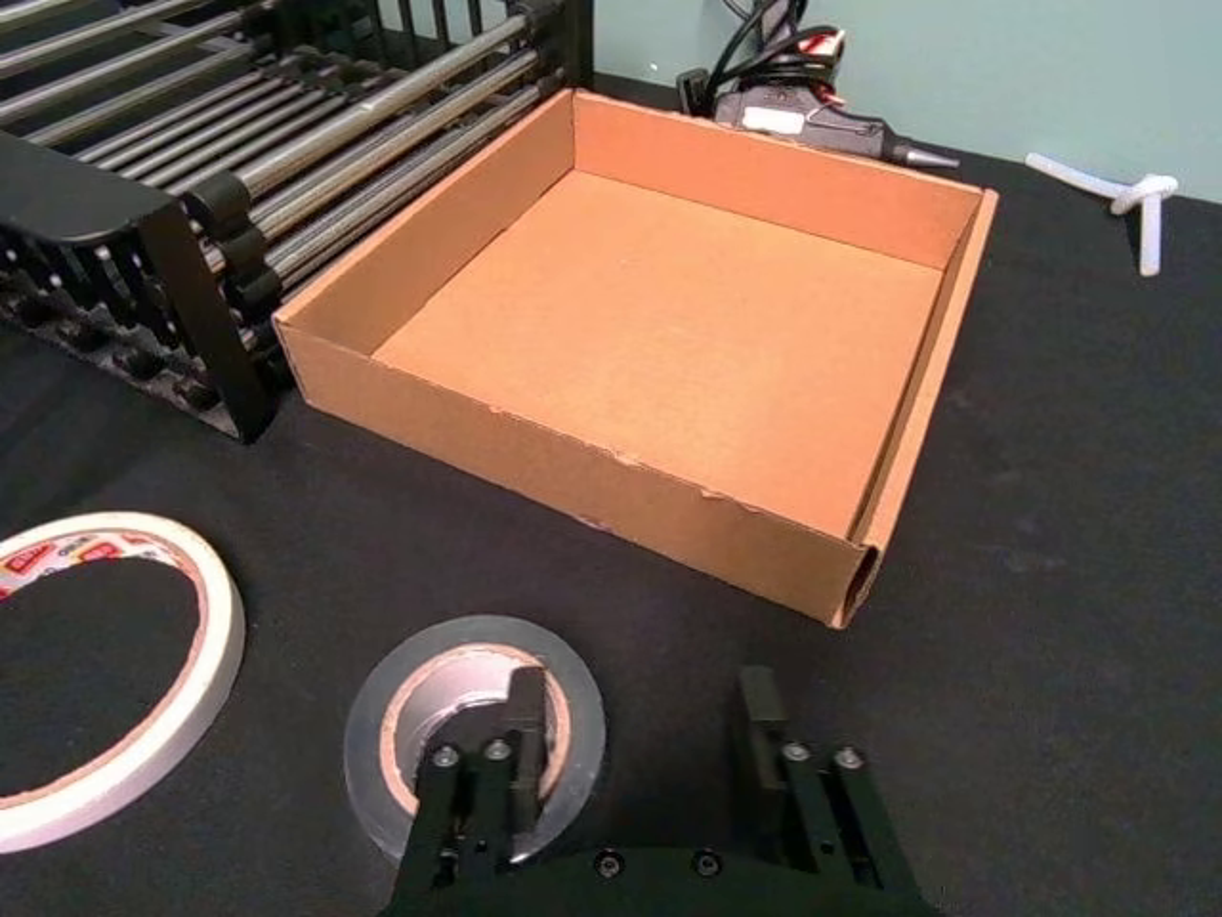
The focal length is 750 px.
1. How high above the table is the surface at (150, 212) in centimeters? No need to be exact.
9
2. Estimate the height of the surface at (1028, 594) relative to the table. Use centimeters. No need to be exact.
0
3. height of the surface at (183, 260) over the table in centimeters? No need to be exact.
7
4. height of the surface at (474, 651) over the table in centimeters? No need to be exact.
2
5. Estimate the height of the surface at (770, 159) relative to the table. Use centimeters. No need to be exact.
3
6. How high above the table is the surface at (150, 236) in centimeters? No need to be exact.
8
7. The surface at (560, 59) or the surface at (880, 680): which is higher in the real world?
surface at (560, 59)
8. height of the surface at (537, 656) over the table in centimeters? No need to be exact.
2
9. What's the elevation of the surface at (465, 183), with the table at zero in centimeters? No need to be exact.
4
